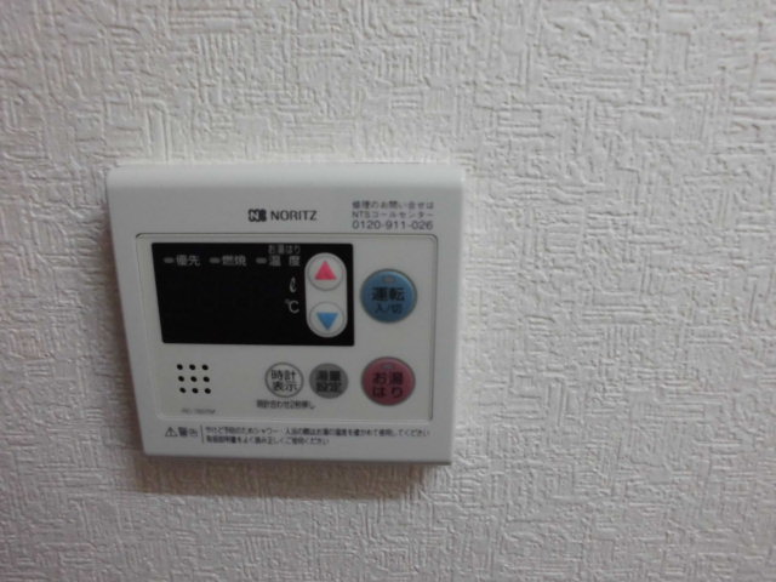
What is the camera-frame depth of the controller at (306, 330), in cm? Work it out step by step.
Edges: (122, 313), (458, 313)
Physical size across the view ~ 13.5 cm
Size in pixels = 458 - 122 = 336 px
Focal length ~ 580 px
Depth = focal length * physical size / size in pixels = 580 * 13.5 / 336 = 23.3 cm
